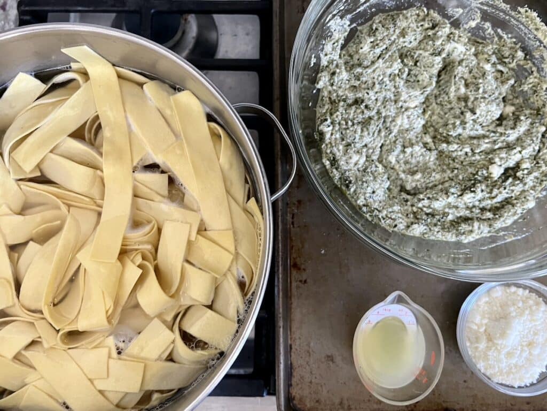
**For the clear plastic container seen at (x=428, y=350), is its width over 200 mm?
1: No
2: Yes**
1

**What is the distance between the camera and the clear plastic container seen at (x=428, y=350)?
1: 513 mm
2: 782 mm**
1

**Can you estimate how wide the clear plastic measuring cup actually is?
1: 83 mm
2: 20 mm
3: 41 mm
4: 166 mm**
1

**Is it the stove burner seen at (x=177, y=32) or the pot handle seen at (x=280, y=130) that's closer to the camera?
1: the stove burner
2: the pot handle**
2

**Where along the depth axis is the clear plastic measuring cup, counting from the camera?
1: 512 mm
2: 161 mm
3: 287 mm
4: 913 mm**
1

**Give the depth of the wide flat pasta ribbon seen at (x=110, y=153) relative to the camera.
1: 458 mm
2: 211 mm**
1

